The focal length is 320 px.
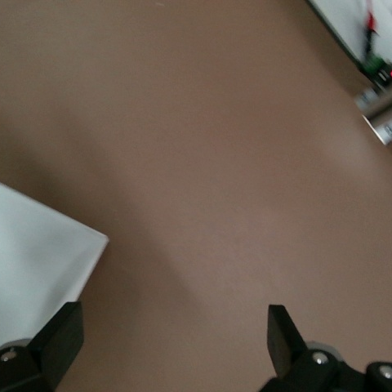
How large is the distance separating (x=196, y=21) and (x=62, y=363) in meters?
0.47

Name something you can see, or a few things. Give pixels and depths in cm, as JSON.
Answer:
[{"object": "white floor", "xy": [9, 237], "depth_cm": 34.5}]

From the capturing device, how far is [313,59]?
18.59 inches

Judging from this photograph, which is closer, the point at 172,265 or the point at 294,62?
the point at 172,265

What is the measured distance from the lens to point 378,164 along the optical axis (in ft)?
1.50

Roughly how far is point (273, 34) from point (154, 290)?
40.8 cm

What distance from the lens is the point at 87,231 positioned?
0.34m

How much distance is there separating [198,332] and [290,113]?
1.083 feet

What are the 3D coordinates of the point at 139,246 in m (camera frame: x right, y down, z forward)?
(-0.074, 0.066, 0.417)

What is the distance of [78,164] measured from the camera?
42.4 cm

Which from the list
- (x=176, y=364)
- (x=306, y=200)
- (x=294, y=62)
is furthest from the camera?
(x=294, y=62)

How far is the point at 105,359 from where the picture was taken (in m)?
0.40

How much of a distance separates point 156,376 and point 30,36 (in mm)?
493

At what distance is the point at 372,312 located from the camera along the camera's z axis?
0.43 metres

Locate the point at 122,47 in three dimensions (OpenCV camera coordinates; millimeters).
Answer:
(-105, -213, 453)

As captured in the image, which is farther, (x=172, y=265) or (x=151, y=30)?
(x=151, y=30)

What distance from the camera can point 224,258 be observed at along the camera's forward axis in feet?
1.39

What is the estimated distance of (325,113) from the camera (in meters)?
0.46
